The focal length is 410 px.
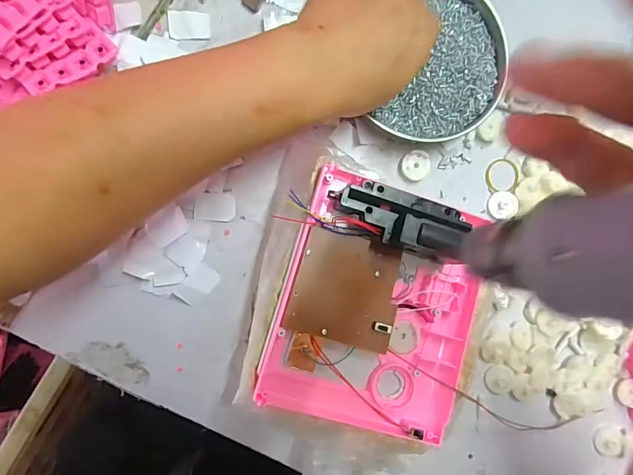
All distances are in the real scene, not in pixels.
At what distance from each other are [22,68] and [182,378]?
227 millimetres

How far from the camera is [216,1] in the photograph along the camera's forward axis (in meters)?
0.310

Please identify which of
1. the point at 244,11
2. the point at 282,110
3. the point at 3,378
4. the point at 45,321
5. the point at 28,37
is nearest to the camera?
the point at 282,110

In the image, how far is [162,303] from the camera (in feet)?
0.977

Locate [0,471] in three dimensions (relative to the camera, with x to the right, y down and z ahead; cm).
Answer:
(-39.3, 29.0, 51.1)

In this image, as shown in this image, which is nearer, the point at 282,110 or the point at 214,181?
the point at 282,110

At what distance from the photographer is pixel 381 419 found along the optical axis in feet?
0.909

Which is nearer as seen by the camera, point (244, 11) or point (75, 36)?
point (75, 36)

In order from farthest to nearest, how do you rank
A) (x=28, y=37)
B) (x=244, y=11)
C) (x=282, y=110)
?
1. (x=244, y=11)
2. (x=28, y=37)
3. (x=282, y=110)

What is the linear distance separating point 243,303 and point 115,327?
0.298ft

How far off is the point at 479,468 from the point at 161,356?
0.880 feet

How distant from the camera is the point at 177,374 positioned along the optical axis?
11.70 inches

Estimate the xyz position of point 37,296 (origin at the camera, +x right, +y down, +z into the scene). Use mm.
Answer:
(-194, 41, 286)

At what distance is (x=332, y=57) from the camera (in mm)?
230

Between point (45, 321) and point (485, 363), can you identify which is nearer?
point (45, 321)

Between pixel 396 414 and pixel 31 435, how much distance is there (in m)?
0.496

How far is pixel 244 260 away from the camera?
309 mm

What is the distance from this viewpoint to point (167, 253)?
0.295m

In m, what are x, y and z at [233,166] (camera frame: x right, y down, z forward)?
(-0.063, -0.053, 0.311)

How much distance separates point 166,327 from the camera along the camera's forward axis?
29.7cm

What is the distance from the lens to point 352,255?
0.283m

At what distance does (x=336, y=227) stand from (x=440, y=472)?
221 mm

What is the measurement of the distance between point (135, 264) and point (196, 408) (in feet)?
0.372
